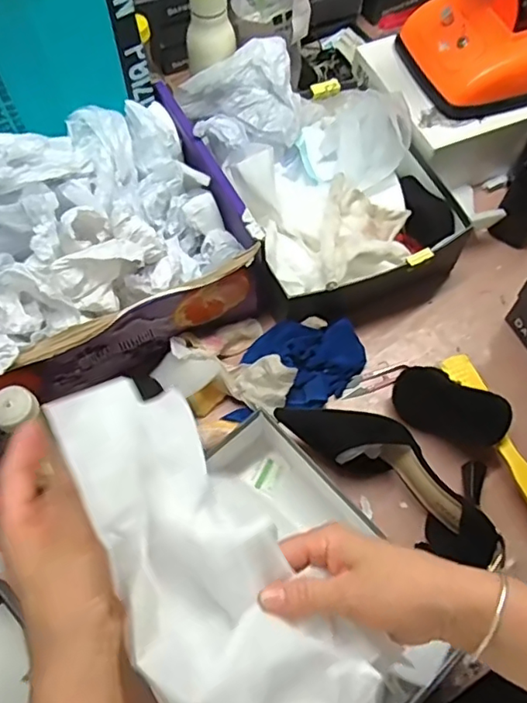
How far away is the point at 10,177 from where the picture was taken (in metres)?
0.598

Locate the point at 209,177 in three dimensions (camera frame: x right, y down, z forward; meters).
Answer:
(-0.063, -0.204, 0.676)

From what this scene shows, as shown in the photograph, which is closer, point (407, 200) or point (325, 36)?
point (407, 200)

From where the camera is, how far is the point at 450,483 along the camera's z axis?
66.8cm

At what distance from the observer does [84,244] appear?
0.655 m

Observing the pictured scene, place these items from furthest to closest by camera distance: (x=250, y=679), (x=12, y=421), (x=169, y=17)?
(x=169, y=17)
(x=12, y=421)
(x=250, y=679)

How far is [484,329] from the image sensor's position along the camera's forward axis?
2.481 ft

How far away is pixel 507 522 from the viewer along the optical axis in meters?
0.642

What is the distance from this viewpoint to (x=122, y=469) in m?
0.316

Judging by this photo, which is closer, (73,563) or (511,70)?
(73,563)

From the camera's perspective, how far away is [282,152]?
0.807m

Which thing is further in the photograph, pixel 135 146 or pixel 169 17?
pixel 169 17

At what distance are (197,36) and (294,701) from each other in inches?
29.98

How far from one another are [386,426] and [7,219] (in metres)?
0.460

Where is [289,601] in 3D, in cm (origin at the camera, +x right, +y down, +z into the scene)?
(1.6, 15.2, 34.7)

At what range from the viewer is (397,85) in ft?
2.616

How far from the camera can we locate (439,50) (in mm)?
752

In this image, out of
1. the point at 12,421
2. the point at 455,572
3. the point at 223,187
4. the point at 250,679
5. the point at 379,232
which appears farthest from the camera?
the point at 379,232

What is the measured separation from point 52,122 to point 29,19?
0.115 metres

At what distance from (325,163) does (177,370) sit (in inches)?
14.20

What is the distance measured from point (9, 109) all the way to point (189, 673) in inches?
24.67

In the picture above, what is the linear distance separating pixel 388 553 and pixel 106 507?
0.174 m

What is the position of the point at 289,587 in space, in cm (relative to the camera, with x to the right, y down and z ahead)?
(1.6, 14.5, 35.1)
